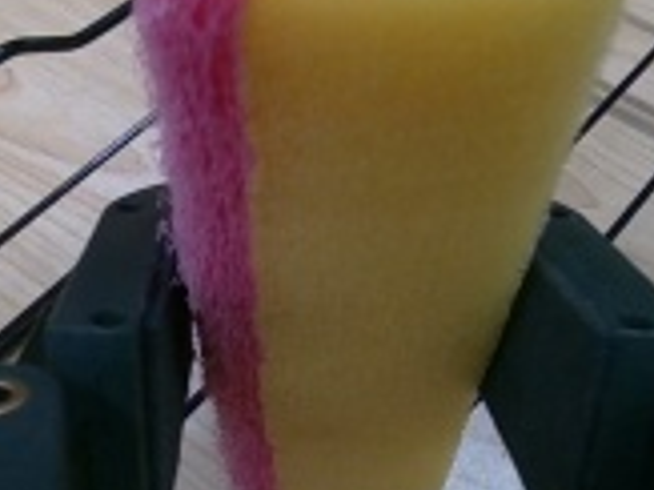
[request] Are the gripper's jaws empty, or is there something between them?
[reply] There is a sponge between the jaws.
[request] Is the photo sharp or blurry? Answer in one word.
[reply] Blurry.
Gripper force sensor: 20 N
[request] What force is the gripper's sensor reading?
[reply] The gripper's force sensor reads 20 N.
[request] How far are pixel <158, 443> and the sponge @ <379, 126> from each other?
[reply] Straight line: 4.0 cm.
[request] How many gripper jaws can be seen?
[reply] Two gripper jaws can be seen.
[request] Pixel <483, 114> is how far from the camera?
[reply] Looks like 5.0 cm.
